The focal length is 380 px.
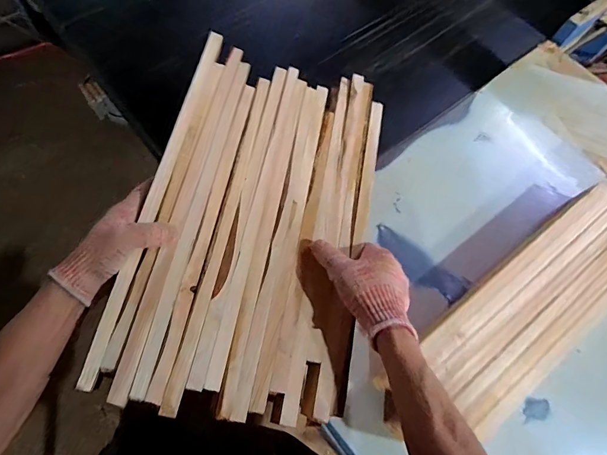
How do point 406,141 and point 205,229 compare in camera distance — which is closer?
point 205,229

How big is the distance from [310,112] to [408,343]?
1.196 feet

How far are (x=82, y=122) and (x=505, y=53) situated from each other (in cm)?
166.8

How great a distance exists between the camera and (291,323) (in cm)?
46.4

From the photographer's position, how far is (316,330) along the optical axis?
0.47 metres

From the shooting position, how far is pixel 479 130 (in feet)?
2.55

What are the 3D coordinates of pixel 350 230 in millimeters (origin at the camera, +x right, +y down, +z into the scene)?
(63, 4, 536)

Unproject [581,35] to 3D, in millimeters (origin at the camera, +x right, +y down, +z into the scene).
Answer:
(634, -442, 943)

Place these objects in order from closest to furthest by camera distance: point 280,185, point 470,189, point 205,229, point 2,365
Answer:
1. point 2,365
2. point 205,229
3. point 280,185
4. point 470,189

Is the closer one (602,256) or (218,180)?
(218,180)

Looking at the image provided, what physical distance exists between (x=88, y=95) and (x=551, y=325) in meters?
1.26

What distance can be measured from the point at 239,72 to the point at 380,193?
311 mm

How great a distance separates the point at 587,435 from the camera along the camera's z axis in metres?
0.74

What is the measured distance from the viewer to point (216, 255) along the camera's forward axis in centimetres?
47.1

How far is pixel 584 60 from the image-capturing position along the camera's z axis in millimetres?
1065

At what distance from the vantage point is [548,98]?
0.83 m

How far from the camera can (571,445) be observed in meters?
0.75

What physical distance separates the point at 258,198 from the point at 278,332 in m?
0.18

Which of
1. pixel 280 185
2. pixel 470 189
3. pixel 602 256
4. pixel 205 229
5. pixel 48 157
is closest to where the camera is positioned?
pixel 205 229

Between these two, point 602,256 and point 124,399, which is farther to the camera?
point 602,256

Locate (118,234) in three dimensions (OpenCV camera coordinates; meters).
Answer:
(-0.214, 0.008, 0.426)

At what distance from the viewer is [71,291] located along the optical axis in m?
0.40

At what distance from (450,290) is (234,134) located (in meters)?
0.42
